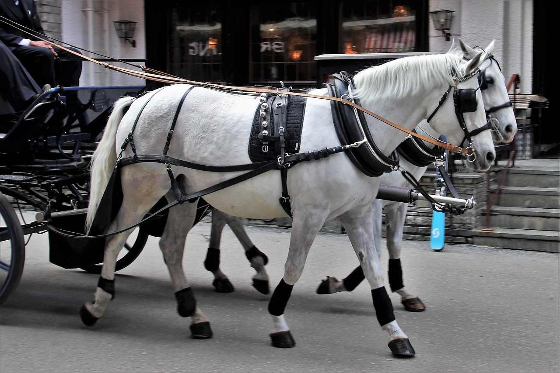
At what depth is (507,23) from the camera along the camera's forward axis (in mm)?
8281

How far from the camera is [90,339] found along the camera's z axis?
3.94 metres

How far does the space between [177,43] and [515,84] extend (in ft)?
19.6

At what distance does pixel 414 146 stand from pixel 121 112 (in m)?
2.26

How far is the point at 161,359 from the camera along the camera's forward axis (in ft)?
11.8

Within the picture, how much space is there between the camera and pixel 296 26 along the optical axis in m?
9.53

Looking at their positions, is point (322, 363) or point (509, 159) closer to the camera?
point (322, 363)

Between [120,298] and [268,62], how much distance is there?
5.97 metres

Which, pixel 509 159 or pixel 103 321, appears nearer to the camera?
pixel 103 321

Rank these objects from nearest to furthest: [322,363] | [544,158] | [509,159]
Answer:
[322,363], [509,159], [544,158]

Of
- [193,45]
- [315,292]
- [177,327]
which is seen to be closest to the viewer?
[177,327]

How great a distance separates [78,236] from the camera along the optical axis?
4.19 meters

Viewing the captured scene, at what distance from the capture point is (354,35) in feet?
30.2

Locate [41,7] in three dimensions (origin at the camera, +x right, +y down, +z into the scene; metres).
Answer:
(-4.34, -3.26, 10.19)

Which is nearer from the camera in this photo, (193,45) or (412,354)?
(412,354)

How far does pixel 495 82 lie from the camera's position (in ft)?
11.1

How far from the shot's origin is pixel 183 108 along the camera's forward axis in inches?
154

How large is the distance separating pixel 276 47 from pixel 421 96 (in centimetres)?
655

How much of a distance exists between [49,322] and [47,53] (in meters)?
2.25

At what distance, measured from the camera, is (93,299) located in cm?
430

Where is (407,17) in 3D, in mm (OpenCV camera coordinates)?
(2016, -2664, 8812)

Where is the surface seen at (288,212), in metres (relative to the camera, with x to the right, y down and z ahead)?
(0.06, 0.17, 3.70)

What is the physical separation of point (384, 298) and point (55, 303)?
9.14ft
